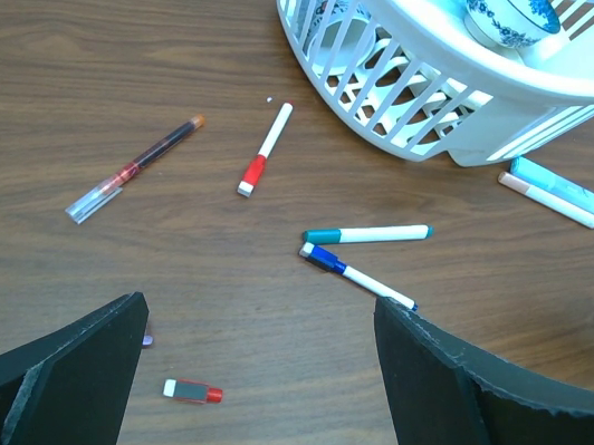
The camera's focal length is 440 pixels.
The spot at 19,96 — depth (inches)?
14.1
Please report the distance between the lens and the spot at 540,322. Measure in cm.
41.2
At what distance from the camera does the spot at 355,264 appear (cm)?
38.2
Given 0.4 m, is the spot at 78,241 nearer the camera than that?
Yes
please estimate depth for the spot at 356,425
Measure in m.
0.328
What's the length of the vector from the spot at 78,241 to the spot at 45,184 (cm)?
5.5
